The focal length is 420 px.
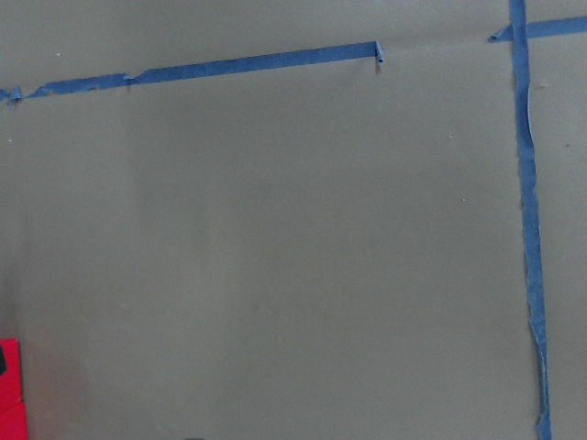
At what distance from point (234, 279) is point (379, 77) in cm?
17.3

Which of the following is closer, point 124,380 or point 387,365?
point 387,365

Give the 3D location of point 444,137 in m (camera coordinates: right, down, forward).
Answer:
(0.100, -0.055, 0.284)

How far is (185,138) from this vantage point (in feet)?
1.01

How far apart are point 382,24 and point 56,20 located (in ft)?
0.80

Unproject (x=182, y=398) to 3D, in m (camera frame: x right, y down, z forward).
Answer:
(-0.083, 0.132, 0.311)

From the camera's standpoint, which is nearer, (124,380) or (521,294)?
(521,294)

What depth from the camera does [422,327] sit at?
287mm

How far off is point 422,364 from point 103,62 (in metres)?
0.32

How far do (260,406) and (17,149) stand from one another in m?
0.27

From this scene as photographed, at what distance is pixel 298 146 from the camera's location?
0.30m

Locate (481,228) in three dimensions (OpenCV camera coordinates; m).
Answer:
(0.123, 0.007, 0.281)

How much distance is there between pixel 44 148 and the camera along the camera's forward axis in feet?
1.06

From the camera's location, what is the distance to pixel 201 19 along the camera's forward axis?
1.004ft

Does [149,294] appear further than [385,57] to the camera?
Yes

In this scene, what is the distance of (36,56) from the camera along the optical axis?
324mm

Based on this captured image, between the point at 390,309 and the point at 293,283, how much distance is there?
0.224 ft

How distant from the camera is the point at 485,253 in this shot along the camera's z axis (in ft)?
0.92

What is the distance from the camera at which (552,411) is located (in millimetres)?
276

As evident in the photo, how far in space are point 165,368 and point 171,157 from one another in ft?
0.51

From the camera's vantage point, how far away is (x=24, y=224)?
32.7 centimetres
